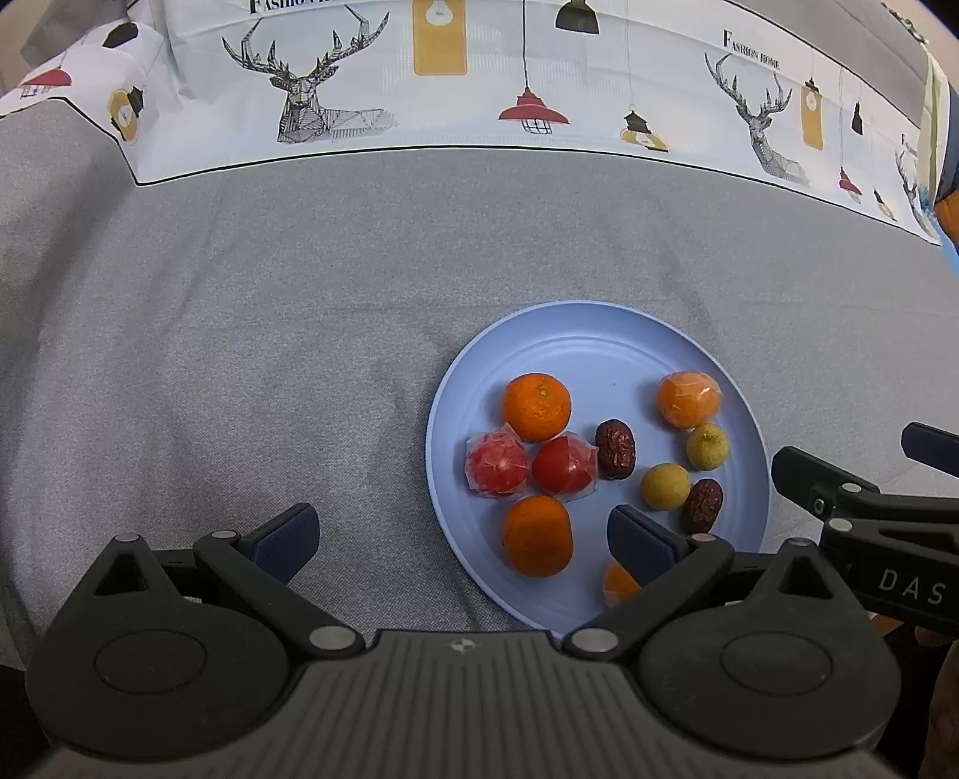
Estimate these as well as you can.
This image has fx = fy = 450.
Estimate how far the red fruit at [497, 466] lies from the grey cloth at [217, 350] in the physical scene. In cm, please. 18.7
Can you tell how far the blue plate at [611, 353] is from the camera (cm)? 26.9
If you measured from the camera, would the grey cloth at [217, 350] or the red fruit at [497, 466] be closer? red fruit
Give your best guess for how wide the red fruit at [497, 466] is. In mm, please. 30
